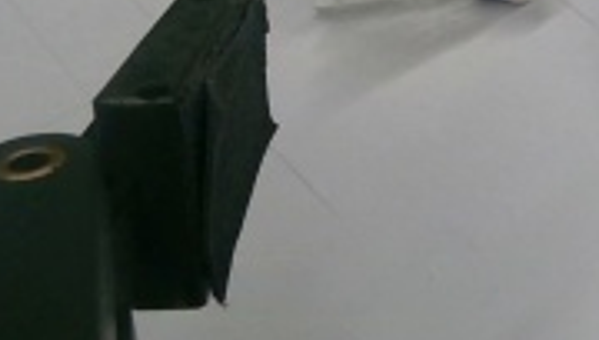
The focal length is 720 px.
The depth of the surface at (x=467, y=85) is 22.7 cm.
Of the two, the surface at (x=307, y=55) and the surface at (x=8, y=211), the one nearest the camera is the surface at (x=8, y=211).
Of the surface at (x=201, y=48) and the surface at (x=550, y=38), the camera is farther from the surface at (x=550, y=38).
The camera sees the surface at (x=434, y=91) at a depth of 22.6 cm.
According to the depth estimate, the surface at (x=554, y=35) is 23.9 cm from the camera.
